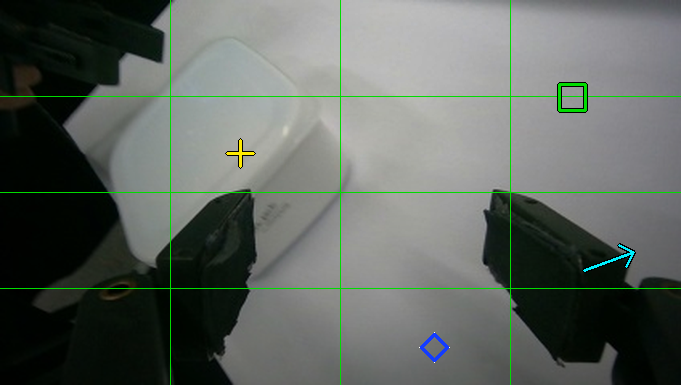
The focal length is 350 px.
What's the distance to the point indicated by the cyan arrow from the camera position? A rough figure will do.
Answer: 132mm
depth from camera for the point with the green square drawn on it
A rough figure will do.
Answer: 167mm
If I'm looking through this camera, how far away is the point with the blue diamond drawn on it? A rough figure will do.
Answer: 149mm
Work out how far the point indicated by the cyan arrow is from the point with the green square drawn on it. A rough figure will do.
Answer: 78mm
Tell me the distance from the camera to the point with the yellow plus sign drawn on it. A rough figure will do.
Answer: 161mm
